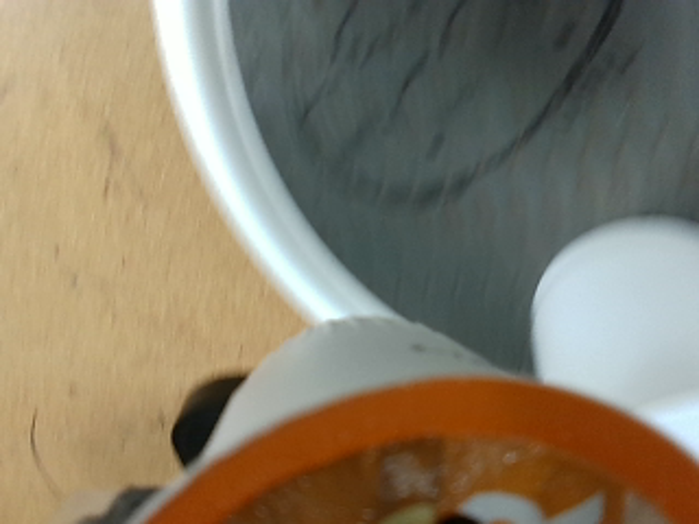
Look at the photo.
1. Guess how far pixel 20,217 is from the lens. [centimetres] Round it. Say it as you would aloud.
Forty-five centimetres.
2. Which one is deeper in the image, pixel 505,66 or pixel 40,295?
Pixel 40,295.
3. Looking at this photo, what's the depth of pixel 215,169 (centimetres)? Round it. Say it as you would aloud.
Twenty centimetres.
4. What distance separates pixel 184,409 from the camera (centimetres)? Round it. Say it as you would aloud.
Fifty-one centimetres.
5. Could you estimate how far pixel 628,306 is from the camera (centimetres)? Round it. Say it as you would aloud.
Seventeen centimetres.
